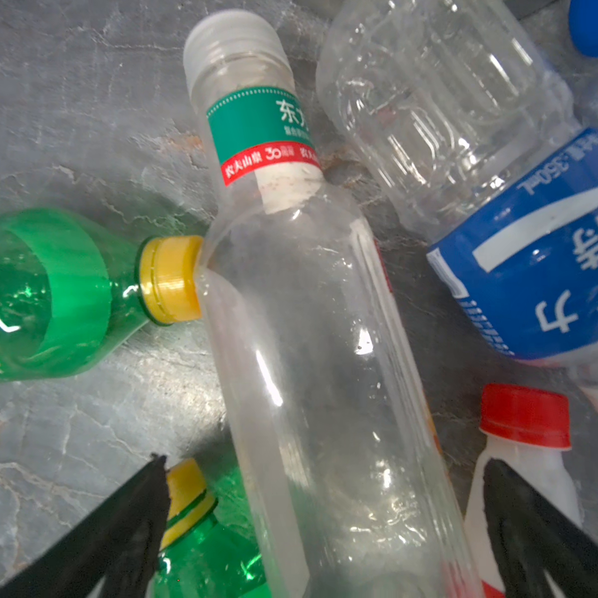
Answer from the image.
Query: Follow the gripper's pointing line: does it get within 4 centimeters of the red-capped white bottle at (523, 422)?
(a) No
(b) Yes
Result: (a)
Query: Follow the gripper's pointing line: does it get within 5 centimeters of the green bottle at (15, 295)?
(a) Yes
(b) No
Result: (b)
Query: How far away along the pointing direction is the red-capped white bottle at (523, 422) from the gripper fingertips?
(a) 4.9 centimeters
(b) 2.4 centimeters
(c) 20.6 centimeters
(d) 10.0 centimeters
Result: (b)
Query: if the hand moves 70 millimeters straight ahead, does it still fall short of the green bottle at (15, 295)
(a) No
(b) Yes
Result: (a)
